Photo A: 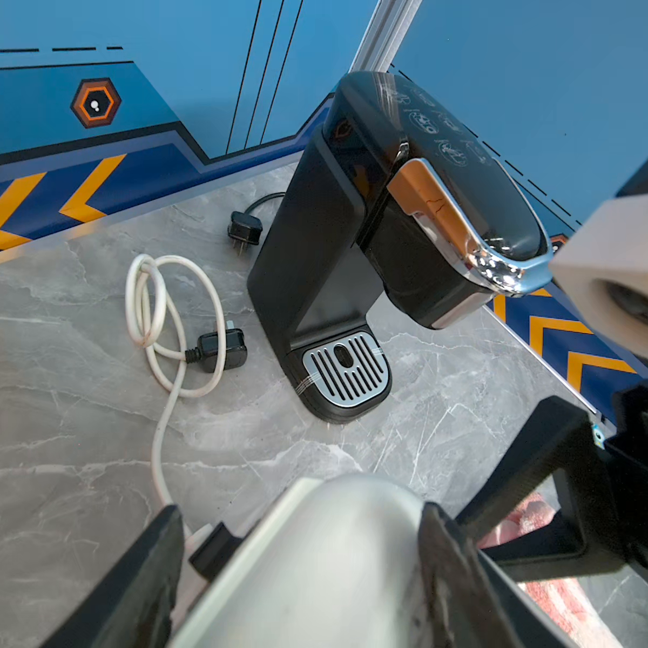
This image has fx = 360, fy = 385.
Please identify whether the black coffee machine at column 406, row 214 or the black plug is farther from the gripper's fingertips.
The black plug.
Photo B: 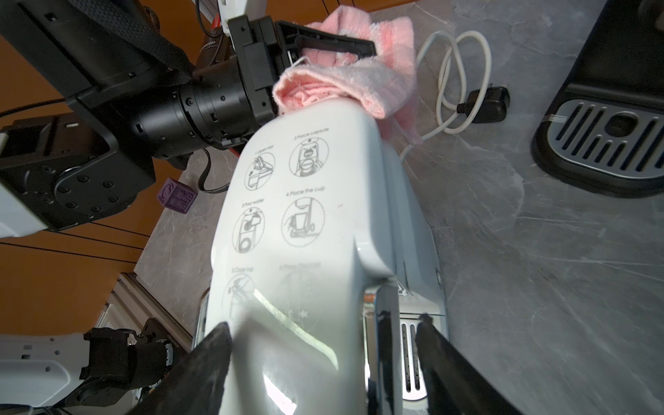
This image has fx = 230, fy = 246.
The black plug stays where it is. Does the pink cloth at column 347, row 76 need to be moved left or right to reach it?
Right.
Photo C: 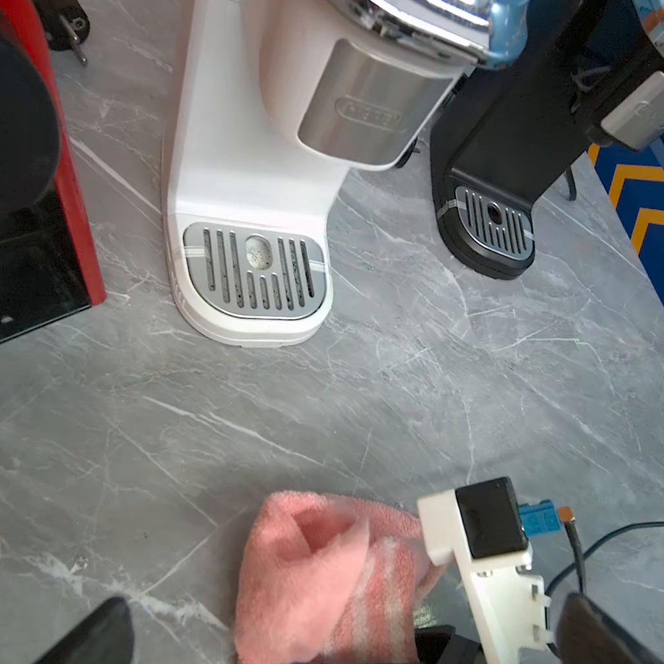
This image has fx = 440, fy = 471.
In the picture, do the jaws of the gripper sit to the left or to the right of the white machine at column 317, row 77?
Right.
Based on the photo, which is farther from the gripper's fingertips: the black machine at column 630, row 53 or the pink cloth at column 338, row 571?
The black machine.
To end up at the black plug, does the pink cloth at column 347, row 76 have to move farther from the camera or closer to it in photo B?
Farther.
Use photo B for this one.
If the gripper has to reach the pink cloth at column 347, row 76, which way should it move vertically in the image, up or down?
Up.
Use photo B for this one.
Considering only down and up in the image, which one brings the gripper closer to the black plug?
Up.
